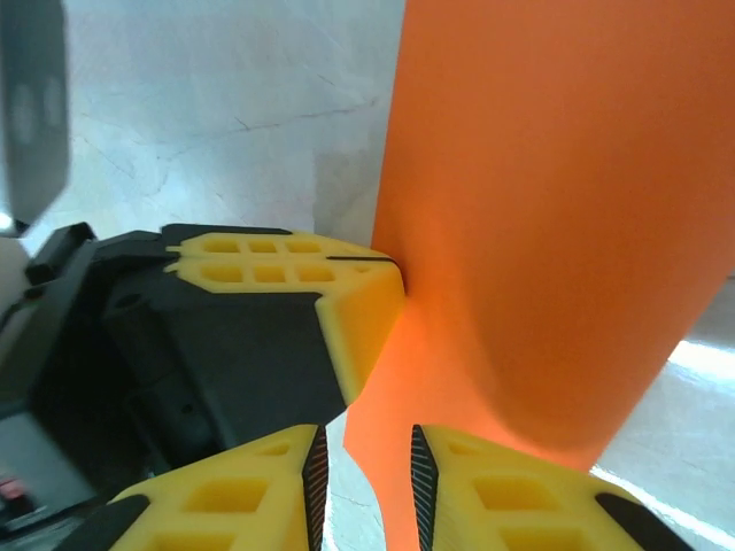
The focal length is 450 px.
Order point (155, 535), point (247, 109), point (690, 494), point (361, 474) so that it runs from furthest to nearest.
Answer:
point (361, 474) > point (247, 109) > point (690, 494) > point (155, 535)

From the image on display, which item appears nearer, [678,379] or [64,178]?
[678,379]

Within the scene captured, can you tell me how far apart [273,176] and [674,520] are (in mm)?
158

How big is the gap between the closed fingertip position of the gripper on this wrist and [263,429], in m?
0.036

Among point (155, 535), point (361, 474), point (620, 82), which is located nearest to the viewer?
point (155, 535)

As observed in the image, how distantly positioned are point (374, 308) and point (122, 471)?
0.232 feet

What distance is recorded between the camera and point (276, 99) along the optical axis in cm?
14.9

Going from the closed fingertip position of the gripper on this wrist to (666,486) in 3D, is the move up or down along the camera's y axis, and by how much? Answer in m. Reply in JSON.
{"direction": "down", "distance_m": 0.017}

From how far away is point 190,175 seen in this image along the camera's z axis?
0.668ft

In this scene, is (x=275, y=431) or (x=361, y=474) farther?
(x=361, y=474)

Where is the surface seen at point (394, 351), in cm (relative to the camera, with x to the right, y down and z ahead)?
(1.1, 2.6, 15.8)

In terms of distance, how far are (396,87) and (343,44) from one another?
0.021 meters

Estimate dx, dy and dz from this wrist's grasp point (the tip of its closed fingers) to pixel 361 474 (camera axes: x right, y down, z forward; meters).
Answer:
(-0.002, 0.056, 0.115)

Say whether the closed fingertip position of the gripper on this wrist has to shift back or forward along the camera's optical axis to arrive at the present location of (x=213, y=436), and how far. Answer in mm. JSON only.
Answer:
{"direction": "forward", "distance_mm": 25}

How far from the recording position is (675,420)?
0.104 m

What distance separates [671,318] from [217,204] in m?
0.170

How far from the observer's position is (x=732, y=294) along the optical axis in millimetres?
87

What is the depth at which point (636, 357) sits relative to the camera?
0.340 feet

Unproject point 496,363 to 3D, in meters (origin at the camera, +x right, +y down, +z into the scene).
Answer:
(0.038, 0.025, 0.129)

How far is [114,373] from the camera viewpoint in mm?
104

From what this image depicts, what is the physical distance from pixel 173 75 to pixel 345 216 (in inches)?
3.93

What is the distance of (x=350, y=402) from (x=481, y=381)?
4.1 cm

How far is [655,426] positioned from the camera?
0.108 m

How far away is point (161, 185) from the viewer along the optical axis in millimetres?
226

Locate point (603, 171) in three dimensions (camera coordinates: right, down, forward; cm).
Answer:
(5.0, -2.2, 9.3)

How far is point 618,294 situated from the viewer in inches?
3.93

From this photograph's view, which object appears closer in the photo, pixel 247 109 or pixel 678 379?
pixel 678 379
